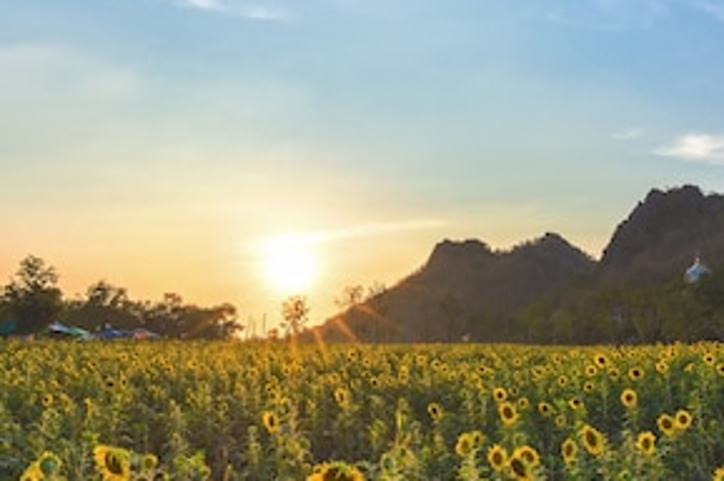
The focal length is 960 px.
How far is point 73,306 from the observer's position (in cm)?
5447

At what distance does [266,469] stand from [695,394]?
3976 mm

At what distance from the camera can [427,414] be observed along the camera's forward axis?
10.7 metres

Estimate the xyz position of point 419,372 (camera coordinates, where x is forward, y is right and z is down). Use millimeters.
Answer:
(13656, 799, 1834)

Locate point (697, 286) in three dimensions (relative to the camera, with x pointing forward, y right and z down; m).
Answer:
(57.10, 19.61, 2.65)

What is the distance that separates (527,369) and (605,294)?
56370 mm

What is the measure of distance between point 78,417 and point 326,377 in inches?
164

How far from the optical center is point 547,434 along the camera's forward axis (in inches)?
348

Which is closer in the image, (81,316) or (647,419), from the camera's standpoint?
(647,419)

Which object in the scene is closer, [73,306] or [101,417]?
[101,417]

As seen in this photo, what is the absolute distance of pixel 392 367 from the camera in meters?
15.4

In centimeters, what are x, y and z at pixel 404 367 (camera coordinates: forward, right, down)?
(1375, 59, 178)

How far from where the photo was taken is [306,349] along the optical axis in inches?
852

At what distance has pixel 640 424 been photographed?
885cm

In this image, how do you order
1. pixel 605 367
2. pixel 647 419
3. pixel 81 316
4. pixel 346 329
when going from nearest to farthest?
pixel 647 419, pixel 605 367, pixel 81 316, pixel 346 329

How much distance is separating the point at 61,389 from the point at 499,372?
544 cm

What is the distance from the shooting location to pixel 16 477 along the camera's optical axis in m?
5.64

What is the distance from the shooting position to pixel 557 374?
37.7 feet

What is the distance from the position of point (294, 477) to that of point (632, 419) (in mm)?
3341

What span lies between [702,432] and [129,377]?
290 inches

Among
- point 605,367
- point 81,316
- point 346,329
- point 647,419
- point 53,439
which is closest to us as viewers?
point 53,439

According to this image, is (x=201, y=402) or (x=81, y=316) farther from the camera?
(x=81, y=316)

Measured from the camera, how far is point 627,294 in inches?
2514
